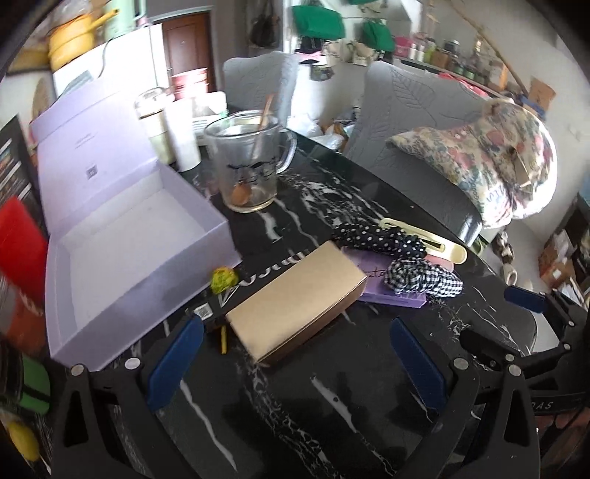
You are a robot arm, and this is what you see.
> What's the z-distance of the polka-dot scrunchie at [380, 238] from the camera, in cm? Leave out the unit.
20.9
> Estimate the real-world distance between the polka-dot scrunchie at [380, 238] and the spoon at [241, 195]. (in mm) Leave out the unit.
163
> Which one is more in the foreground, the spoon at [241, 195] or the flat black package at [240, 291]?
flat black package
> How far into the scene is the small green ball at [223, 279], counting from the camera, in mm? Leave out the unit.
192
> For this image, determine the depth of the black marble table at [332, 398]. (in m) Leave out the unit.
0.148
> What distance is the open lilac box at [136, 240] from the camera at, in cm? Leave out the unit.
25.1
